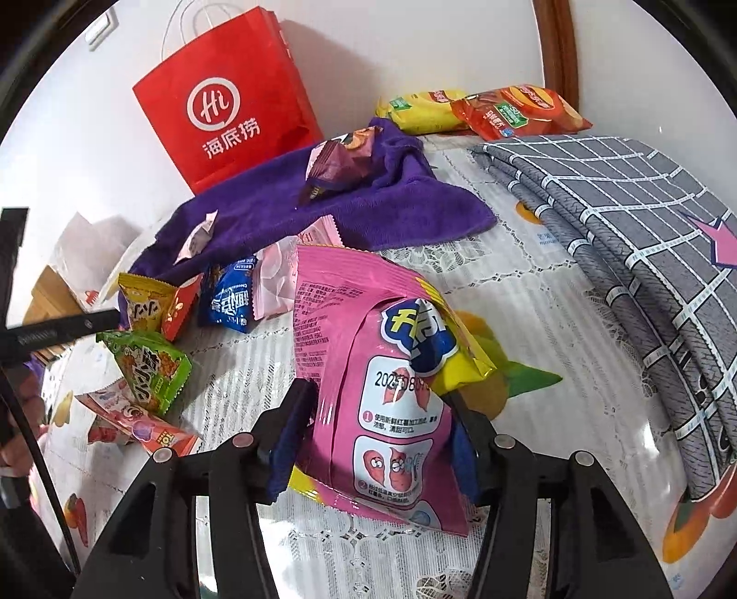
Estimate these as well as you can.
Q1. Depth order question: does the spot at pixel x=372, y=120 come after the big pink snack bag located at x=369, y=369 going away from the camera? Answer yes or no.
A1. Yes

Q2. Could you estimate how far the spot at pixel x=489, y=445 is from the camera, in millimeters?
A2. About 74 mm

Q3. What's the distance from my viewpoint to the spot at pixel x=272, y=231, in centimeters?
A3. About 19.1 cm

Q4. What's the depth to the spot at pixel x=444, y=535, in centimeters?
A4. About 8.4 cm

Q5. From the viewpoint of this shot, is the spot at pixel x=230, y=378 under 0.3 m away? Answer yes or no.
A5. Yes

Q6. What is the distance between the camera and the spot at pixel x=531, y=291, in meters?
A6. About 0.146 m

